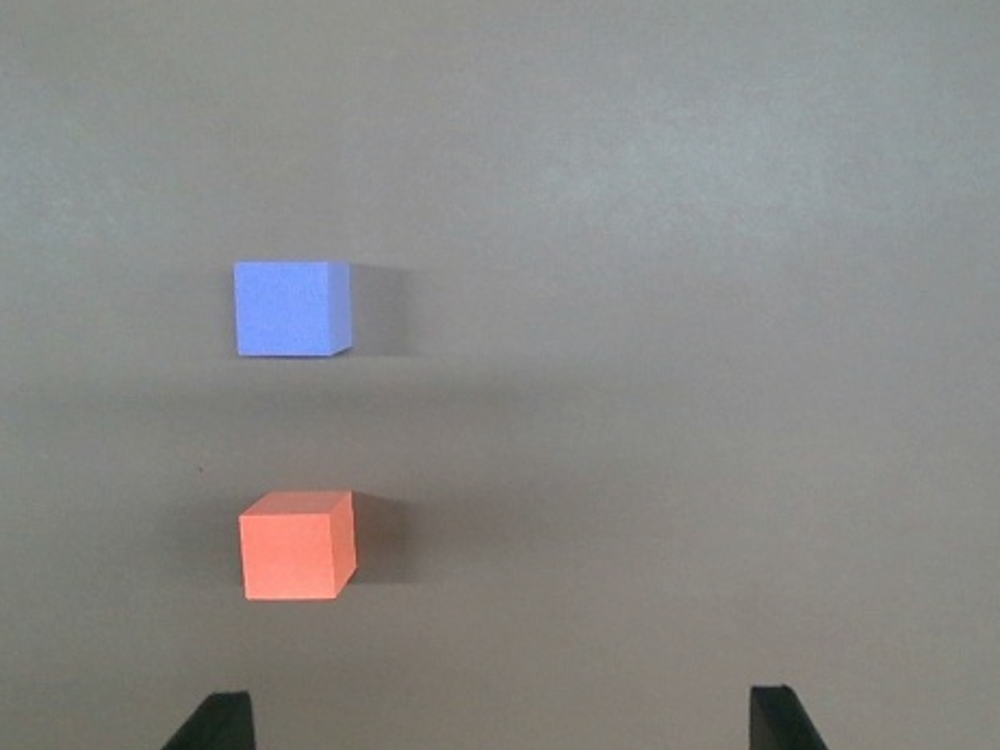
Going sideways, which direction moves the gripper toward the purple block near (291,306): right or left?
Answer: left
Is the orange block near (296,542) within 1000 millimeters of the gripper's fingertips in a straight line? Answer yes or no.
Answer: yes
